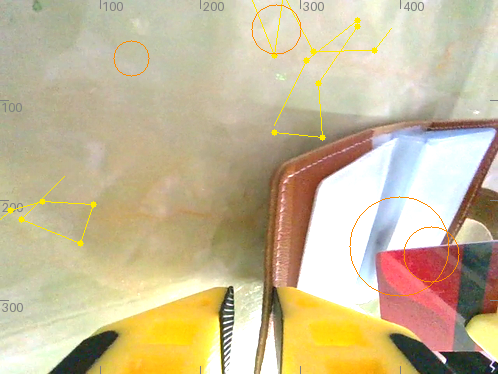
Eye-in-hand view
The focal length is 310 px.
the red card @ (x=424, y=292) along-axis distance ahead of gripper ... 37 mm
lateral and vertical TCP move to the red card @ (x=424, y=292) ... 83 mm right and 44 mm down
